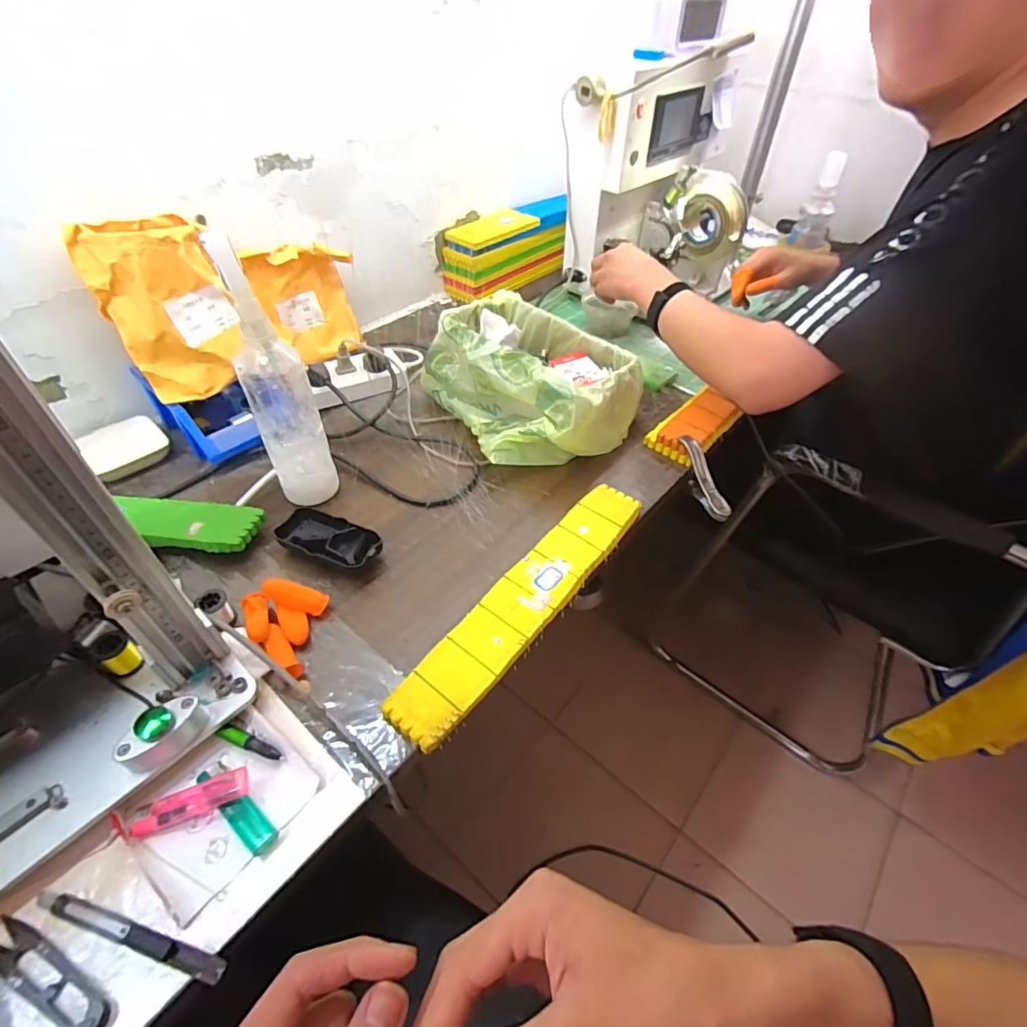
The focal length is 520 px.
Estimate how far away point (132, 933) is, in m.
0.330
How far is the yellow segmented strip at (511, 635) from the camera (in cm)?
52.2
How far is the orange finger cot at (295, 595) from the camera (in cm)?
49.9
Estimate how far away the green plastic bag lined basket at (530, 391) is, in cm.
69.7
